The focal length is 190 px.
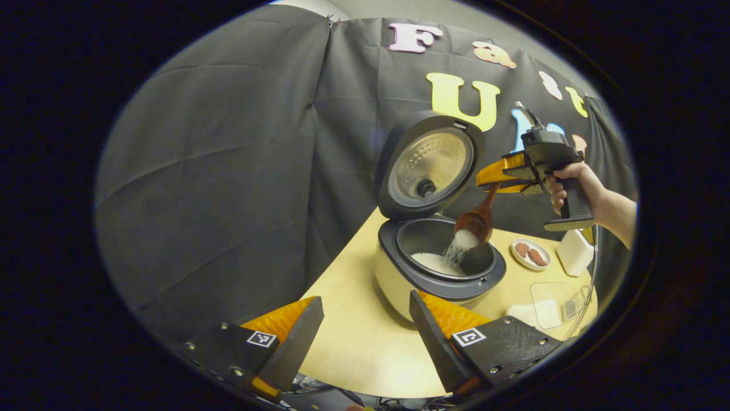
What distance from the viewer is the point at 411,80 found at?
0.62m

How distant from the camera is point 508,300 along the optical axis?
340mm

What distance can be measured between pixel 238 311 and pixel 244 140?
2.709ft

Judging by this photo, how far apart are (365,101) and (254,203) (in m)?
0.70

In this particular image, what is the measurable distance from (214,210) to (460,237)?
2.372 feet

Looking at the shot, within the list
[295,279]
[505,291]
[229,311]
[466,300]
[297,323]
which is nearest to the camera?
[297,323]

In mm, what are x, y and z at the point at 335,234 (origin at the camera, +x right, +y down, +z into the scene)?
(-183, 146, 1029)

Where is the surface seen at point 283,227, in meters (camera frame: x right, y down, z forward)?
(-0.381, 0.081, 0.773)

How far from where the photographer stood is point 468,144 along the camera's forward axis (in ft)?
1.02

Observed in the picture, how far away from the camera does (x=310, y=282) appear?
1011mm

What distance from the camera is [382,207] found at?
0.37 metres

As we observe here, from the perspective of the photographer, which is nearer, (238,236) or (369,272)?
(369,272)

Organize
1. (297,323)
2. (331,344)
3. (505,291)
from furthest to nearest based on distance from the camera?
(505,291) → (331,344) → (297,323)

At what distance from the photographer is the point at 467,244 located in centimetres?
31.5

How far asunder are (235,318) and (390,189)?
0.91 metres

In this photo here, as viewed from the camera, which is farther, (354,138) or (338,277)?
(354,138)

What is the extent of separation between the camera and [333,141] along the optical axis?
81.7 centimetres

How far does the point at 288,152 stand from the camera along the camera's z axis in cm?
69.4

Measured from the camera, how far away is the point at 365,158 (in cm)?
82.4

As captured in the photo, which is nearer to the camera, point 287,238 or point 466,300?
point 466,300

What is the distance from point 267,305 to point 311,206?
66.3 centimetres

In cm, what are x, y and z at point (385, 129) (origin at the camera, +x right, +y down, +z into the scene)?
(8.3, -42.2, 74.9)

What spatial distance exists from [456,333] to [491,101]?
97.4 cm
